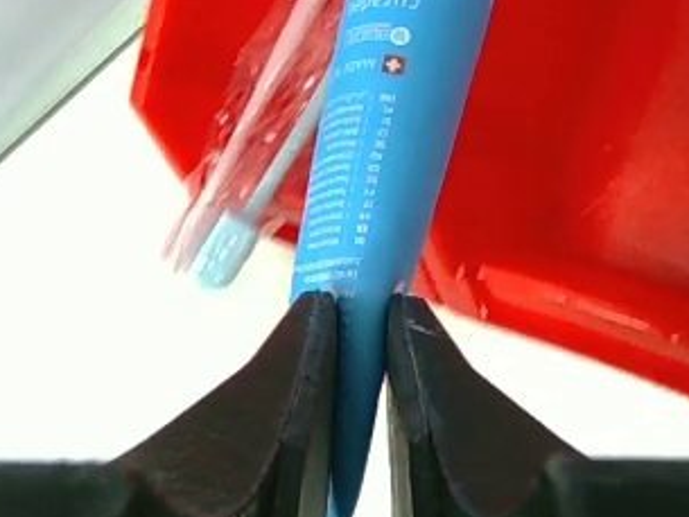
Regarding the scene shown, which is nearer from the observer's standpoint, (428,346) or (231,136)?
(428,346)

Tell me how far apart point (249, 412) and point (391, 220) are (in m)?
0.06

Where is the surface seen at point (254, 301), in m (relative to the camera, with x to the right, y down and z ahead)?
(-0.038, 0.018, 0.383)

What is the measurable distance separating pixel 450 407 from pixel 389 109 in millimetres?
68

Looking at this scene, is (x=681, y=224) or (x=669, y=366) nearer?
(x=669, y=366)

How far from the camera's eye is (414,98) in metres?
0.15

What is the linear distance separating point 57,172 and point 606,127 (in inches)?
11.91

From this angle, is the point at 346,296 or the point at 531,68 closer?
the point at 346,296

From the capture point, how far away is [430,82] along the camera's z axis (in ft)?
0.49

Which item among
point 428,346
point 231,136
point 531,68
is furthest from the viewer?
point 231,136

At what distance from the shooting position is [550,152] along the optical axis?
0.28 meters

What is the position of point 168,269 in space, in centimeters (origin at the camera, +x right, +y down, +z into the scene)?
(-8.1, 0.5, 41.6)

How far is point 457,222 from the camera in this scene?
258mm

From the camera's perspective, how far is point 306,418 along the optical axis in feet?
0.31

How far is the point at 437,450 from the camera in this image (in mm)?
83

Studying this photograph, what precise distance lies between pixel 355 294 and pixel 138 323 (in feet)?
0.99

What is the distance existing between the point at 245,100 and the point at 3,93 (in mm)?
247

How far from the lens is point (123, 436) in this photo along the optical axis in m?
0.43

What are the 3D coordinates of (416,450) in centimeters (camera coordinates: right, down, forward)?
(0.7, 1.8, 8.5)

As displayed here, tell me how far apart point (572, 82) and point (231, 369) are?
7.68 inches

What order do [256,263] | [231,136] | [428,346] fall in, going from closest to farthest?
[428,346], [231,136], [256,263]

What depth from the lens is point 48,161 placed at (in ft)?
1.57

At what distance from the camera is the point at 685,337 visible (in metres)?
0.23
